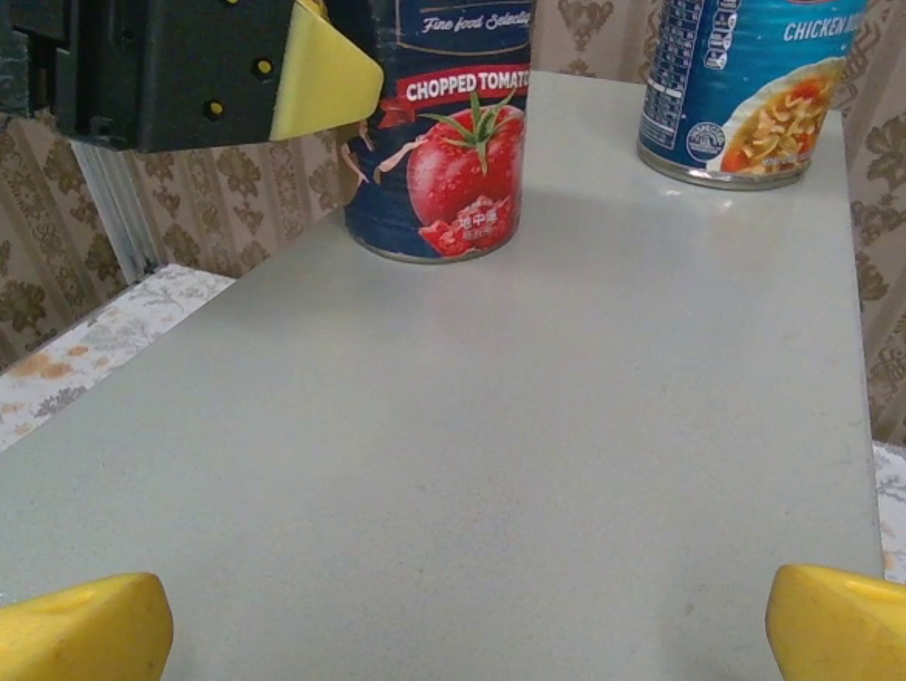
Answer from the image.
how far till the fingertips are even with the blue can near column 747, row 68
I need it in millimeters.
About 206 millimeters

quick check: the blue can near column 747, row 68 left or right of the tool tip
Right

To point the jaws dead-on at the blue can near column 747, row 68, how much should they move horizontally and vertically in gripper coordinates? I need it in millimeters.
Right by 118 millimeters / up by 80 millimeters

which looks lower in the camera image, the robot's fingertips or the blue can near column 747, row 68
The robot's fingertips

